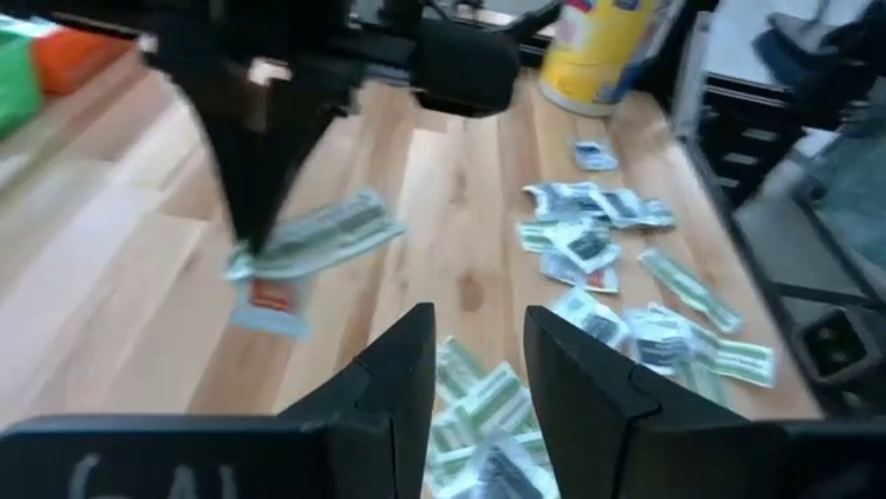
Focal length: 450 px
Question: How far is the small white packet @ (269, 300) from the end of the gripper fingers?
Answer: Approximately 10.7 cm.

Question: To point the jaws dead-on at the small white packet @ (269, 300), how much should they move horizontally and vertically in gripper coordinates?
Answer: 8.1 cm to the left; 2.4 cm down.

